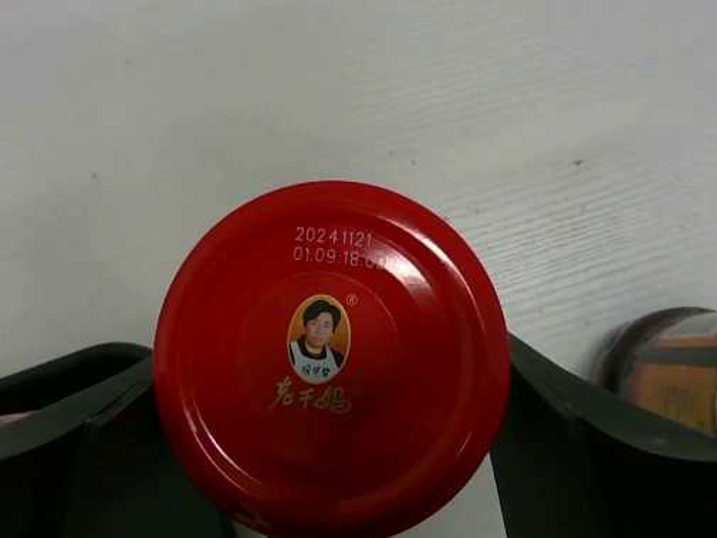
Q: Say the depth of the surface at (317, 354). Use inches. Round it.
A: 4 inches
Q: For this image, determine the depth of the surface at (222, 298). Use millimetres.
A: 100 millimetres
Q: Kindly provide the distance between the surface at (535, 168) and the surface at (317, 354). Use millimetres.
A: 172 millimetres
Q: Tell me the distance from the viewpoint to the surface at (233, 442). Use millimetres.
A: 96 millimetres
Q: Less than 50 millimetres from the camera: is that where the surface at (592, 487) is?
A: no
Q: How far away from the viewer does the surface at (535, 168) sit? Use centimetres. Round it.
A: 24 centimetres
